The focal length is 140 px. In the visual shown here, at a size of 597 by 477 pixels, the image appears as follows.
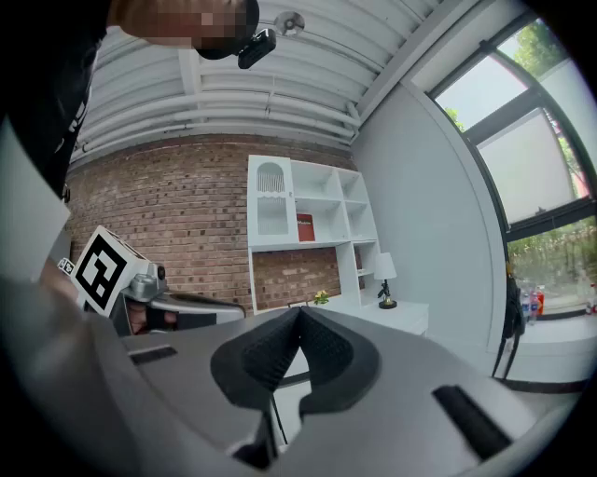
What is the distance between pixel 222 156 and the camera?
1.200 metres

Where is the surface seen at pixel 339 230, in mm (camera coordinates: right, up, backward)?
(315, 63, -1139)

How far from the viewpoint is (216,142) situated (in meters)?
1.216

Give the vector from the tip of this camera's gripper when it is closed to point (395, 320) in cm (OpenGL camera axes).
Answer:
(55.1, -42.2, -55.2)

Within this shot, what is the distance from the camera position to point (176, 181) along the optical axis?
1010 mm

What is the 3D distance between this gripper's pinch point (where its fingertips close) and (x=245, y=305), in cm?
108.3

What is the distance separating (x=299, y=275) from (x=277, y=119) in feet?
5.125

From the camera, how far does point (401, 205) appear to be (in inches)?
45.19

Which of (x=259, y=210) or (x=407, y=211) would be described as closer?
(x=259, y=210)

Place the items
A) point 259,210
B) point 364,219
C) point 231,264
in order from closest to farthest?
1. point 259,210
2. point 231,264
3. point 364,219

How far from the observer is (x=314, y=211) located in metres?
1.251

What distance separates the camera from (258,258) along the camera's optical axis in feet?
3.583

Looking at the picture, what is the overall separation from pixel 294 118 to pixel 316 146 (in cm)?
49.2

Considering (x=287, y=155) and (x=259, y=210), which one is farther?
(x=287, y=155)

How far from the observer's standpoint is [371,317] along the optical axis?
30.27 inches

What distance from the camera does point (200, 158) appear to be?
1.122 meters

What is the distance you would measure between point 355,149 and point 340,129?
1.336ft

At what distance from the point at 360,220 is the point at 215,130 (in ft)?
6.117

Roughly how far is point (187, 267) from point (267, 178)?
36.21 inches

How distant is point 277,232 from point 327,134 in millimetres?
1496

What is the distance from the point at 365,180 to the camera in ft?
5.177

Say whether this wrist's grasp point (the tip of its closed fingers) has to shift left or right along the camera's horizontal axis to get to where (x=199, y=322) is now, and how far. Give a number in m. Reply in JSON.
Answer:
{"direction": "left", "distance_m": 0.096}

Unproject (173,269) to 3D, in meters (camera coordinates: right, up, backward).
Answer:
(-0.997, -0.248, -0.872)

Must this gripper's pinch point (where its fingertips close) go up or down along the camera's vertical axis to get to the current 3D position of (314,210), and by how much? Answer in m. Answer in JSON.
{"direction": "up", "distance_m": 0.300}

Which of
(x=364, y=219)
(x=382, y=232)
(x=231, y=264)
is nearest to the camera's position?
(x=231, y=264)

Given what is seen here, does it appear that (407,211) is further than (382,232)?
No

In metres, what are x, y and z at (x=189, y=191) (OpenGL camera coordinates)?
(-0.995, 0.420, -1.036)
